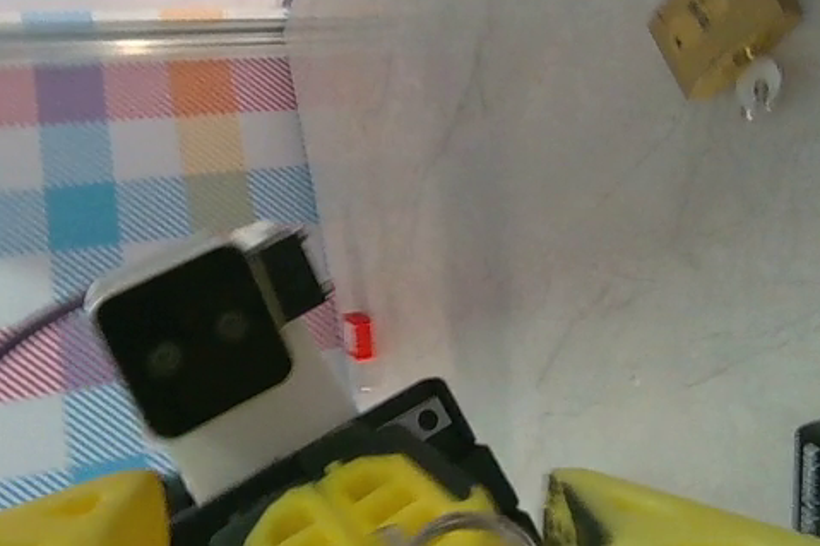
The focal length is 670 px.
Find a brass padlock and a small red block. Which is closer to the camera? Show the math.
Brass padlock: at (723, 16), depth ≈ 24.4 cm
Small red block: at (356, 336), depth ≈ 72.1 cm
Comparison: 24.4 < 72.1
Closer: brass padlock
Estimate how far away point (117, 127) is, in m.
0.90
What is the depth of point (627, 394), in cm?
34.3
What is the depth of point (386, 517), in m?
0.13
